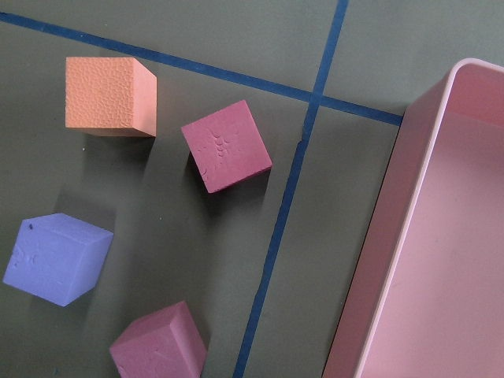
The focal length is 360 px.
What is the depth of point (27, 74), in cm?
37.3
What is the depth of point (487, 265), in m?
0.362
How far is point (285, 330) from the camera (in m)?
0.372
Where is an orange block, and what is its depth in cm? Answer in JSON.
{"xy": [111, 90], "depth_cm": 31.0}
